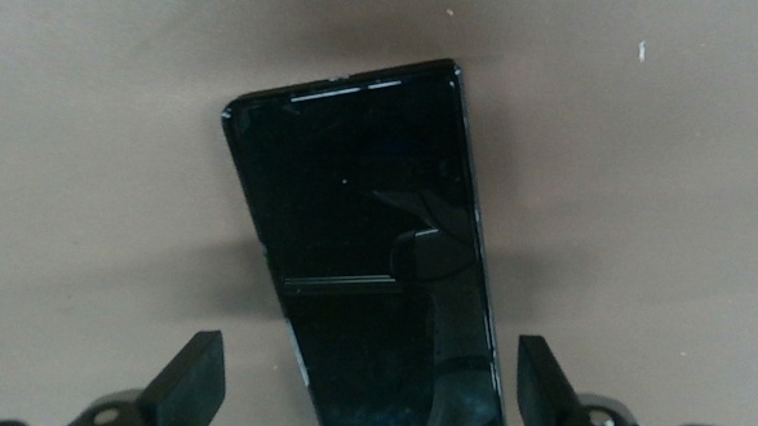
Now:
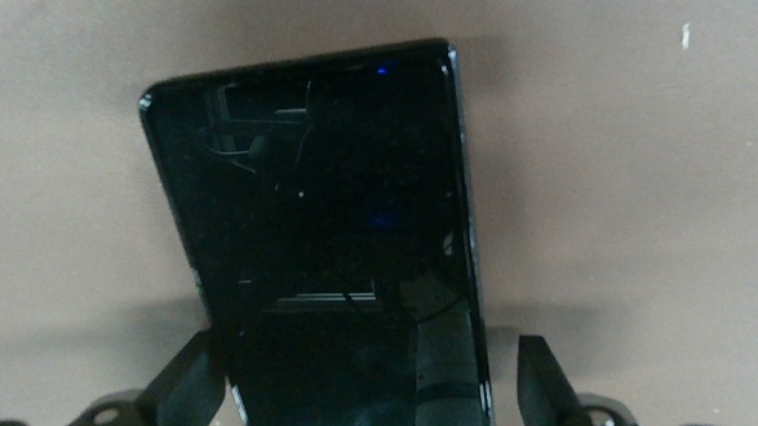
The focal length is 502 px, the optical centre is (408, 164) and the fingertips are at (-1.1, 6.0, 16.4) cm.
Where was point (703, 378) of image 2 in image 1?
[668, 323]
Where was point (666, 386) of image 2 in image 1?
[636, 329]
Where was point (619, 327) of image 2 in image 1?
[588, 270]
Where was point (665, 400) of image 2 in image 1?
[635, 342]
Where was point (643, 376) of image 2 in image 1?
[610, 318]
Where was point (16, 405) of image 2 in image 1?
[86, 339]
